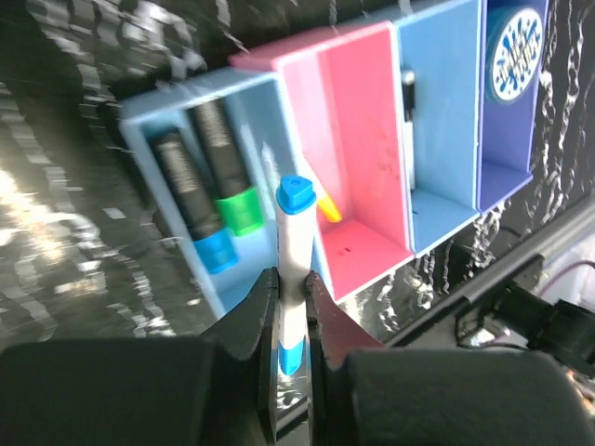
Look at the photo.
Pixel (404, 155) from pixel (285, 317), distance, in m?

0.141 m

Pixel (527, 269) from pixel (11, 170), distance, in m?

0.645 m

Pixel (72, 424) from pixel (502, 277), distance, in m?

0.615 m

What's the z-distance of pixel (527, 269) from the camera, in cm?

56.7 cm

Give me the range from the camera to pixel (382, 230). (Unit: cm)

29.9 cm

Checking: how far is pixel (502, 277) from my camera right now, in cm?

54.6 cm

